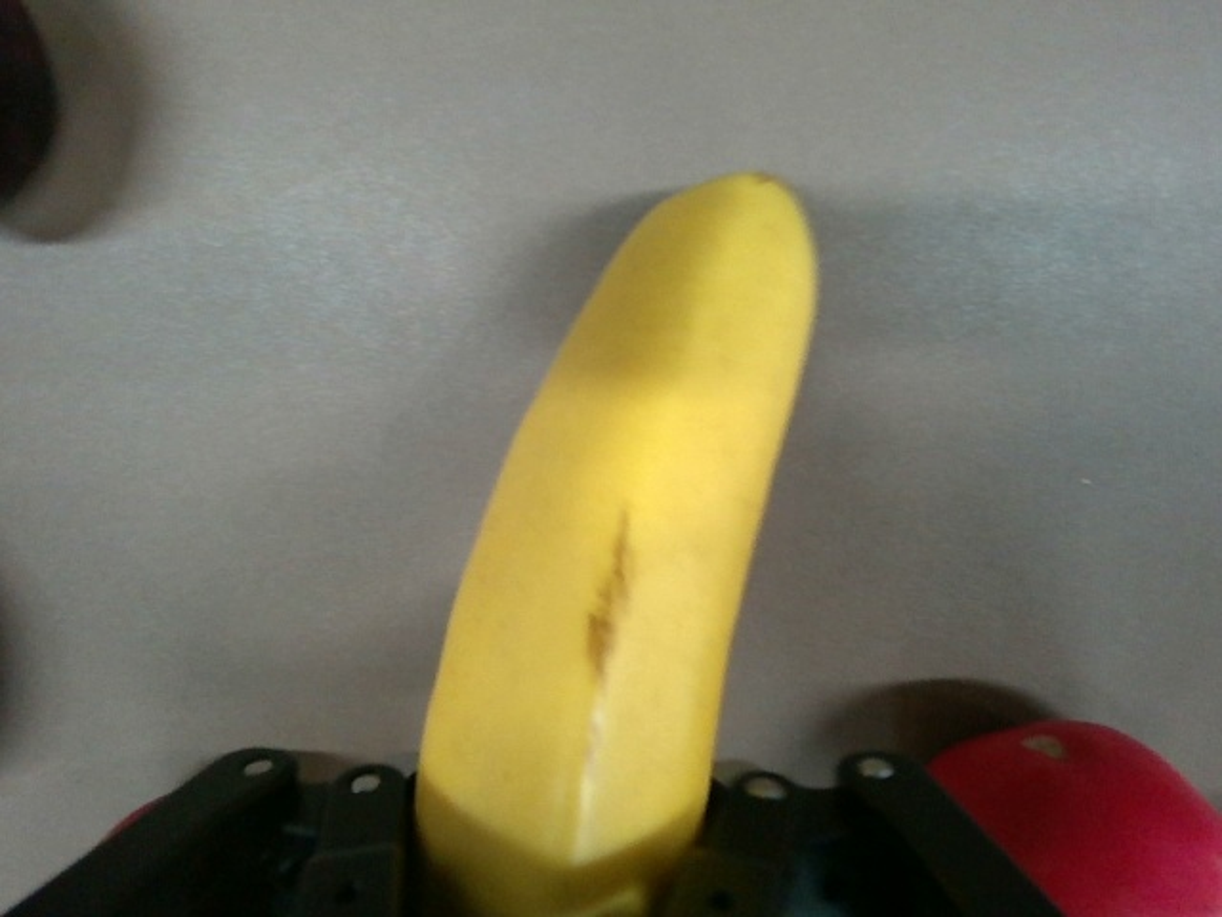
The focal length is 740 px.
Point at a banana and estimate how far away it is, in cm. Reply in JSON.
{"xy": [569, 726], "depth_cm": 9.8}
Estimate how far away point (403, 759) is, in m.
0.129
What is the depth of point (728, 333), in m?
0.120
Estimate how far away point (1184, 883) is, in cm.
14.0
